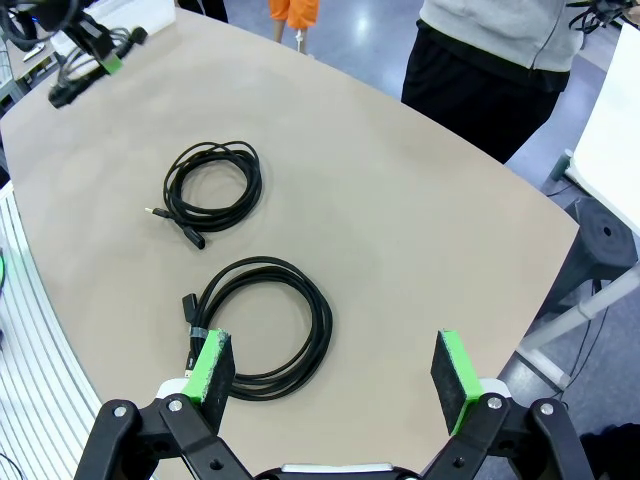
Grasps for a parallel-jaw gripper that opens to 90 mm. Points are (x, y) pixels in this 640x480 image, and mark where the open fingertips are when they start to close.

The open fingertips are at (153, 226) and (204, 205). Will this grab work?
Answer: Yes

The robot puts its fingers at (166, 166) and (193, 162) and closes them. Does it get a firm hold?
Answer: No

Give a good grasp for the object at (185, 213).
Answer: [[150, 218], [189, 197]]

